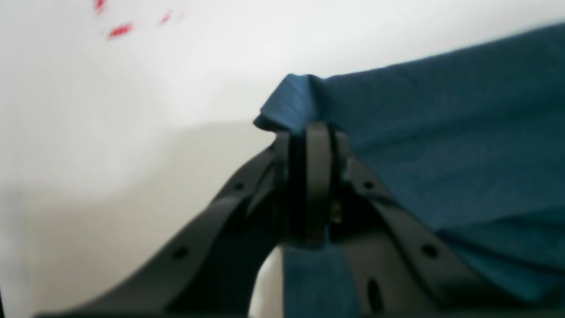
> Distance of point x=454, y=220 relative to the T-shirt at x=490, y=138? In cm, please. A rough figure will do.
5
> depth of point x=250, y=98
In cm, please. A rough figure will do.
21
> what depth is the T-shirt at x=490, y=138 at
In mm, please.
141
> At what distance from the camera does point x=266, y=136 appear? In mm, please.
203
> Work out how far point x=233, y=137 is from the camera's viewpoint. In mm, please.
211
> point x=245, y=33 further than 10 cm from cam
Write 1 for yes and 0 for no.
1
